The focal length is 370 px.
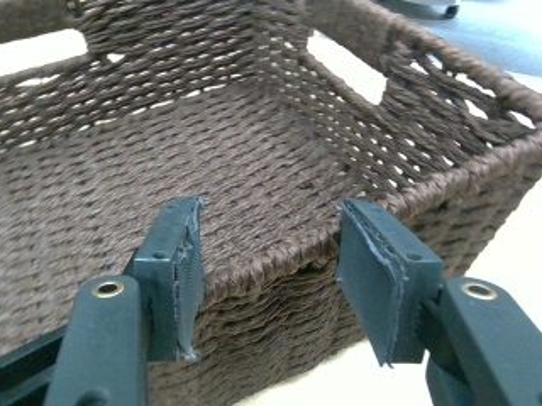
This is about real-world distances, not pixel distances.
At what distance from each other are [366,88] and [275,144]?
13.3 cm

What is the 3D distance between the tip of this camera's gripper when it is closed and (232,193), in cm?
15.8

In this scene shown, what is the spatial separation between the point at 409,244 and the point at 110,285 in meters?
0.062

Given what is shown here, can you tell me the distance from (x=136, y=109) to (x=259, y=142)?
4.67 inches

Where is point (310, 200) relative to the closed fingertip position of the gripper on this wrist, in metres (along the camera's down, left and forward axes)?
(-0.010, -0.029, 0.153)

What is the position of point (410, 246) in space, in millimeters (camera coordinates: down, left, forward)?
(9, -30, 81)

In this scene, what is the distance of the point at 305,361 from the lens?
191 millimetres

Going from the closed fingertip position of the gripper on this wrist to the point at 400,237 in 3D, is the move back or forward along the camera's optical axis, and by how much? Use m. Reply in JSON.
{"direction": "back", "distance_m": 0.028}

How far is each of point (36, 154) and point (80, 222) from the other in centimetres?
9.0

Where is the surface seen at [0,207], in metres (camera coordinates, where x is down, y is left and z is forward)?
(0.003, 0.200, 0.255)

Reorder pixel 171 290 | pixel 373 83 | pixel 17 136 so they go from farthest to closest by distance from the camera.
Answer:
pixel 373 83, pixel 17 136, pixel 171 290

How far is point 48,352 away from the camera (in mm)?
61

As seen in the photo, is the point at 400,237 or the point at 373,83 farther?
the point at 373,83

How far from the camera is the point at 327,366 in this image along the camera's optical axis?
0.663 feet

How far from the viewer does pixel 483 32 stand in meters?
1.534

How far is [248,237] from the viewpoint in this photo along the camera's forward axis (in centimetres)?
24.4

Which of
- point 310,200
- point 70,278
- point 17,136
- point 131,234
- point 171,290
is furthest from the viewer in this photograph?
point 17,136

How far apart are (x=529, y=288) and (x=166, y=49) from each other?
31.7 centimetres

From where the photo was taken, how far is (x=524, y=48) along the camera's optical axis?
146.2 cm

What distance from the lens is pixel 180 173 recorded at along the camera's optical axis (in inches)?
10.96

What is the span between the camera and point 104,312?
6.1 centimetres

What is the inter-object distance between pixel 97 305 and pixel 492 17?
1.985 m

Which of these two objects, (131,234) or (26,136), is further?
(26,136)

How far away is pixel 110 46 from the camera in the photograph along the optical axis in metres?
0.294

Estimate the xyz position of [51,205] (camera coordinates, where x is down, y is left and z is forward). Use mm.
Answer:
(2, 162, 257)

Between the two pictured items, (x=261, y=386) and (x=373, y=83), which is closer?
(x=261, y=386)

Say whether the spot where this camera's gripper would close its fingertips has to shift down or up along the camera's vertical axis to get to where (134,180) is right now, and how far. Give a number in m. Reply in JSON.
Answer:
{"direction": "up", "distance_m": 0.026}
